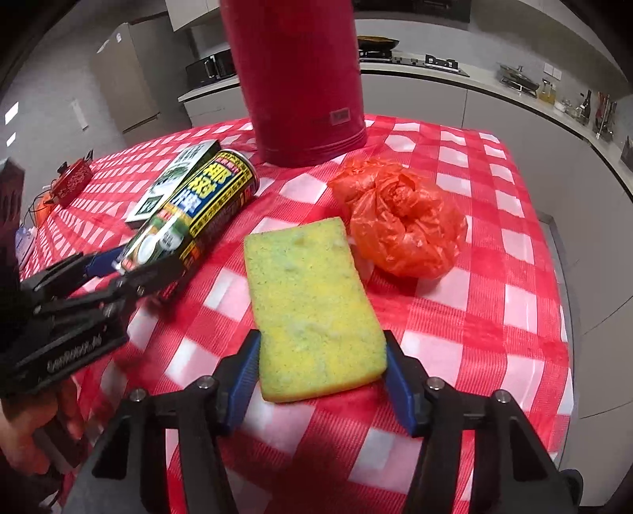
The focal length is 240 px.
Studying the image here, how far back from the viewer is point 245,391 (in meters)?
0.081

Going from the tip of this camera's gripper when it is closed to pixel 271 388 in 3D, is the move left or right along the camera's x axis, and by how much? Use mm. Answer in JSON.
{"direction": "left", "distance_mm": 22}

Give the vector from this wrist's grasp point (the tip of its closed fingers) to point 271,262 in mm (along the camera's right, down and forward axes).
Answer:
(-27, -42, 4)

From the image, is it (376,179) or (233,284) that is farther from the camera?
(233,284)

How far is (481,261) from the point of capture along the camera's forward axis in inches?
5.53

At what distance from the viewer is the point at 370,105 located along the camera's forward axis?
1130 mm

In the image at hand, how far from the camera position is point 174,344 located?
0.452 feet

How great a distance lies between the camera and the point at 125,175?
359 millimetres

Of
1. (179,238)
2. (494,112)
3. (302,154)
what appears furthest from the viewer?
(494,112)

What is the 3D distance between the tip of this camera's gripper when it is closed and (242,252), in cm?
8.8

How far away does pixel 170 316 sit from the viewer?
15.0 cm

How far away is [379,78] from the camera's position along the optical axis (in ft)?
3.156

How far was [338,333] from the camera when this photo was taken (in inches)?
4.07

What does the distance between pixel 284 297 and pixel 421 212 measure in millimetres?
84

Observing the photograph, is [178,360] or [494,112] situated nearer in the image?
[178,360]

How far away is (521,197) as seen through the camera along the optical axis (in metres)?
0.172

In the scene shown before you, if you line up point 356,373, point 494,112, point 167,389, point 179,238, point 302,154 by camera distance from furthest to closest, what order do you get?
1. point 494,112
2. point 302,154
3. point 179,238
4. point 167,389
5. point 356,373

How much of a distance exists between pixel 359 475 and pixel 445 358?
7.5cm

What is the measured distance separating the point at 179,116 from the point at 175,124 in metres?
0.090

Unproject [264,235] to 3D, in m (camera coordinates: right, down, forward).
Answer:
(-0.033, -0.022, 0.144)

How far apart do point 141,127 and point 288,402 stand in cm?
254.0

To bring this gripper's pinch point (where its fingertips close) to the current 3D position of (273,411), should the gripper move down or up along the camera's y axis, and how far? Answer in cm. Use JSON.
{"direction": "down", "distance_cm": 3.5}

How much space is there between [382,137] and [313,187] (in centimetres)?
12.4

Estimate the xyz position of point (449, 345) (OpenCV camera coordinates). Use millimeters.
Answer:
(71, 40, 114)

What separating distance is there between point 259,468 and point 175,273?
0.408 ft

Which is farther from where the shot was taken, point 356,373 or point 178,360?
point 178,360

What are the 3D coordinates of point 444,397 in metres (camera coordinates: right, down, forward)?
(0.042, 0.041, 0.065)
